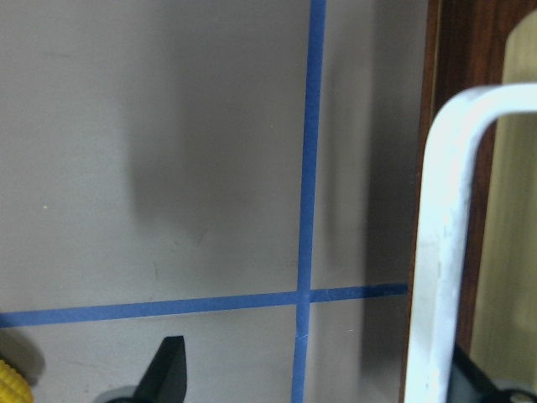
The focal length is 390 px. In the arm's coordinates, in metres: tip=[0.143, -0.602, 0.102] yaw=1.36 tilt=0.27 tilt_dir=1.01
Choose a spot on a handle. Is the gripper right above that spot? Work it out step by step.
Handle: pixel (437, 252)
Spot straight below the gripper: (250, 256)
Error right in the image: about 0.035 m
Error up in the image: about 0.046 m
Image right, in the arm's axes = (cos(yaw), sin(yaw)) = (cos(1.36), sin(1.36)) = (0.209, 0.978)
Image up, in the arm's axes = (-sin(yaw), cos(yaw)) = (-0.978, 0.209)
Move = error right * image right + error up * image up = 0.035 * (0.209, 0.978) + 0.046 * (-0.978, 0.209) = (-0.038, 0.044) m
Target = tip + move = (0.143, -0.602) + (-0.038, 0.044) = (0.105, -0.558) m
Distance to move = sqrt((-0.038)^2 + 0.044^2) = 0.058 m
Lined up (within 0.02 m)? 0.058 >= 0.02, so no
